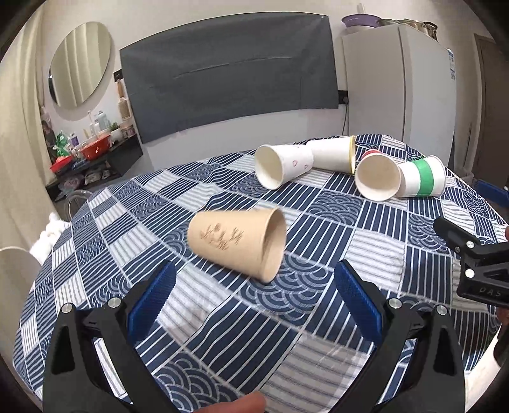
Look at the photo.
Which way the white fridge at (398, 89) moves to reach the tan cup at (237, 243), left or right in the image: left.
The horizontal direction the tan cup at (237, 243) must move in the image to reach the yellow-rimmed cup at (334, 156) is right.
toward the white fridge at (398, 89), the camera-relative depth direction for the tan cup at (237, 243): farther
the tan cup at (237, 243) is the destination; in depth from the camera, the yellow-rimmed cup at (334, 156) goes closer
